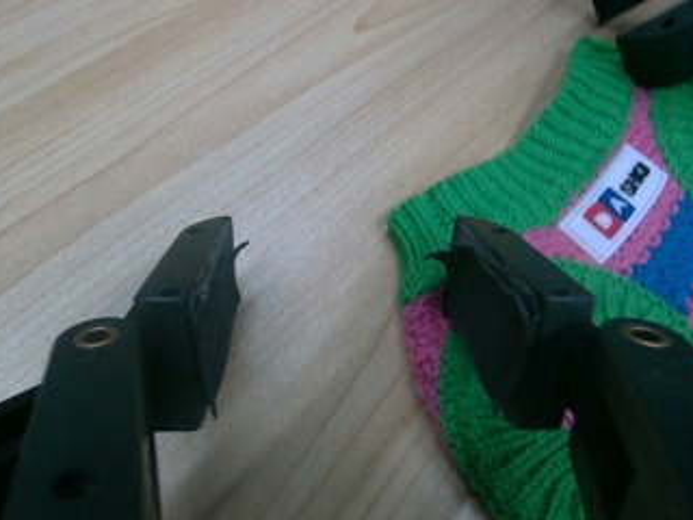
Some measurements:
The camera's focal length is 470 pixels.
the point at x=221, y=170 or the point at x=293, y=397 nearer camera = point at x=293, y=397
the point at x=221, y=170–the point at x=189, y=408 distance (cm) = 7
camera range to the point at x=462, y=115 (cm) = 14
range the point at x=611, y=261 to the point at x=466, y=44 (cm) = 9
